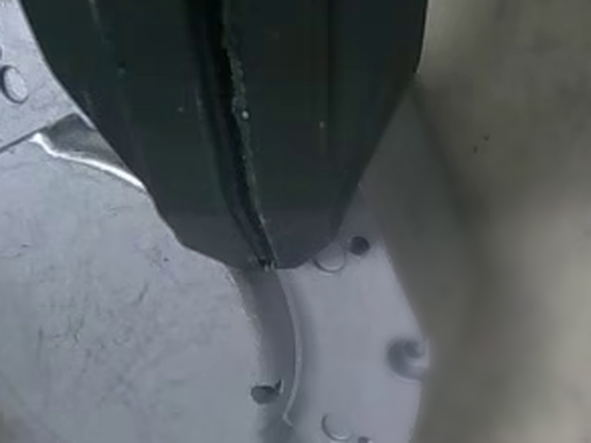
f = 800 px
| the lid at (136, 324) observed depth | 122 millimeters |
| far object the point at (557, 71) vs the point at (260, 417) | the point at (260, 417) |
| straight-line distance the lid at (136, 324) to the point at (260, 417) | 23 millimeters |
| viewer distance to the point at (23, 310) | 134 millimeters |
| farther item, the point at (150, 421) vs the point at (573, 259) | the point at (150, 421) |
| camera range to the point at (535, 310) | 109 millimeters |
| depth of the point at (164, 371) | 123 millimeters |
